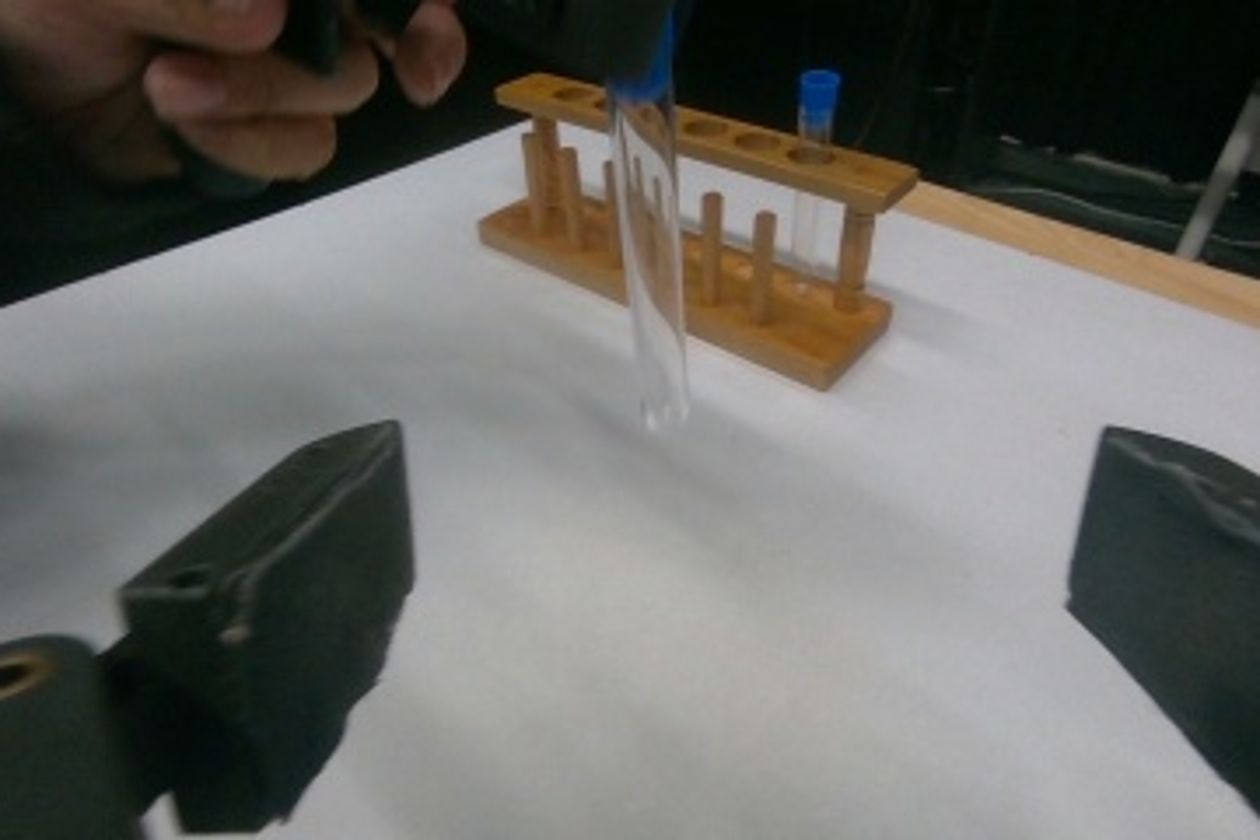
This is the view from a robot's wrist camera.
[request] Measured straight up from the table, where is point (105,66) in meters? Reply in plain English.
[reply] Its height is 0.171m.
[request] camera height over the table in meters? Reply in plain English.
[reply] The camera is at 0.224m.
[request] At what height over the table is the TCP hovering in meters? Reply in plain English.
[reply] The tips are 0.146m up.
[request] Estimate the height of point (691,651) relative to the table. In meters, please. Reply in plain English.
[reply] Its height is 0.000m.
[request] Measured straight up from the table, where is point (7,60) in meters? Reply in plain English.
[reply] Its height is 0.174m.
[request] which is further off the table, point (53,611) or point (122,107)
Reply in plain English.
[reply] Point (122,107) is higher.
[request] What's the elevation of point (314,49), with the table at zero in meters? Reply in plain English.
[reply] It's 0.174m up.
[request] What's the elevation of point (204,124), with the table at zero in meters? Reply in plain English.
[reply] It's 0.159m up.
